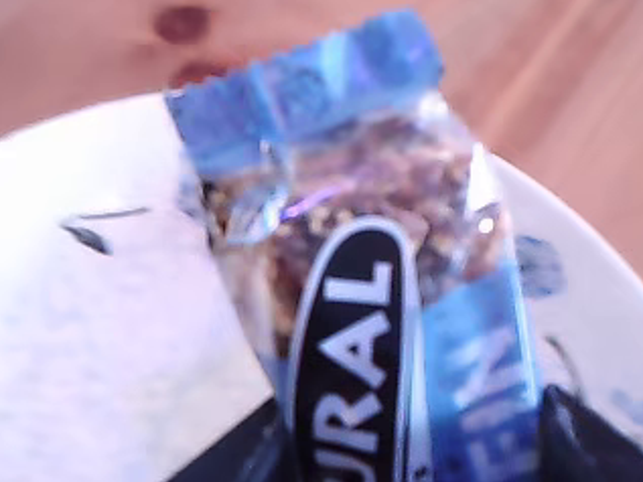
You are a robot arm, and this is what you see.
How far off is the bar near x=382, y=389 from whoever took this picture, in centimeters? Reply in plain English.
It's about 11.2cm away.
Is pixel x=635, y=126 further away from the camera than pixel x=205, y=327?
yep
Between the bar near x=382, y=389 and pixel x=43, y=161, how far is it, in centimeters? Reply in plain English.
Roughly 11.7cm in a straight line.
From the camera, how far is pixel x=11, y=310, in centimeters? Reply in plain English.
20.7cm.
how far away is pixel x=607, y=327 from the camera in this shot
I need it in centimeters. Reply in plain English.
About 19.6cm.
